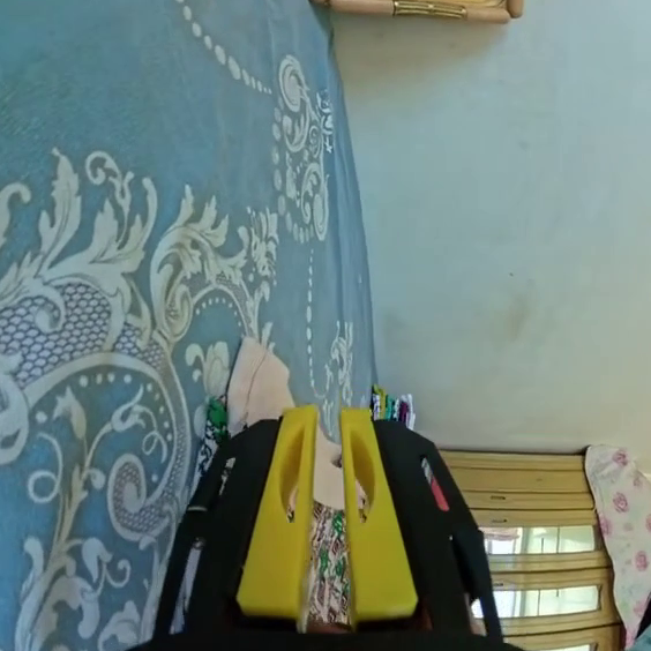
please estimate depth for pixel (443, 194)
A rough figure will do.
=> roughly 0.78 meters
Ranking pixel (559, 638) and pixel (163, 470) by distance from the camera, which comes out farther?
=> pixel (559, 638)
Has pixel (169, 264) got more than 0.06 meters of space between it and the camera?
=> yes
Please tell me the depth of pixel (109, 513) as seen from the camera. A rough figure will do.
=> roughly 0.10 meters
In this picture, how far from the camera is pixel (229, 299)? A rough figure will do.
=> roughly 0.22 meters
What is the direct line distance between pixel (229, 299) and pixel (109, 513)? A rough figure will do.
=> roughly 0.16 meters
What distance separates pixel (262, 576) from the camera? A rough figure will do.
=> roughly 0.05 meters
